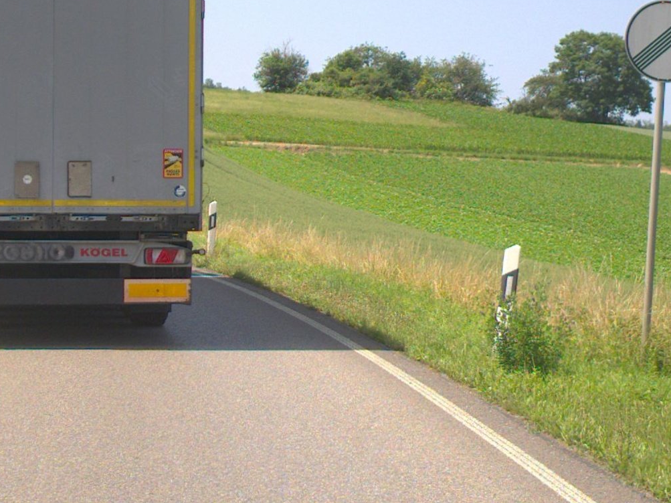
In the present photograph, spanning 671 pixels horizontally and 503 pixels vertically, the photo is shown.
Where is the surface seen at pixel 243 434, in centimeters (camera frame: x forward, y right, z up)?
(1355, -54, -107)

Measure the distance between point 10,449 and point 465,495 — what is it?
9.20 feet

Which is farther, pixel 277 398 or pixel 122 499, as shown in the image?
pixel 277 398

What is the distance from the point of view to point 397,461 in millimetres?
12270

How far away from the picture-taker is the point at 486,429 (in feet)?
45.2

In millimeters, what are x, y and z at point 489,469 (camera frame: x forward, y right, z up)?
(11991, 801, -1131)

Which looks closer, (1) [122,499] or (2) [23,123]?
(1) [122,499]

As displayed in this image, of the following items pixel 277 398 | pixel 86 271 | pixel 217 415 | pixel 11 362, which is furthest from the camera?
pixel 86 271

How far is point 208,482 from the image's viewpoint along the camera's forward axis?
37.5ft

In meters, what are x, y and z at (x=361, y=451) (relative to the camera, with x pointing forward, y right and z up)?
(12.53, 0.14, -1.08)

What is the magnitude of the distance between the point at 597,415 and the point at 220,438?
7.75ft

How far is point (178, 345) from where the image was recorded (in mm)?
19803

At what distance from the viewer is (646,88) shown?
16767 mm

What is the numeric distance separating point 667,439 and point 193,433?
2695 mm

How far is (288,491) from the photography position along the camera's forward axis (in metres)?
11.3

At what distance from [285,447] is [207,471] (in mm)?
1182

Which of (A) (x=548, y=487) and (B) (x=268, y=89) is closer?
(A) (x=548, y=487)

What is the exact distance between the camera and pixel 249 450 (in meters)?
12.6

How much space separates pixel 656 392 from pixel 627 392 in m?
0.23

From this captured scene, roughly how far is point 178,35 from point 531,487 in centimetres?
828

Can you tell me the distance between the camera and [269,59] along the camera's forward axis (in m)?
18.8

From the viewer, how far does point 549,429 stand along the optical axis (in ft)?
45.3

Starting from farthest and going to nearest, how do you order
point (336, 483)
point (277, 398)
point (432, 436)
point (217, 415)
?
point (277, 398)
point (217, 415)
point (432, 436)
point (336, 483)
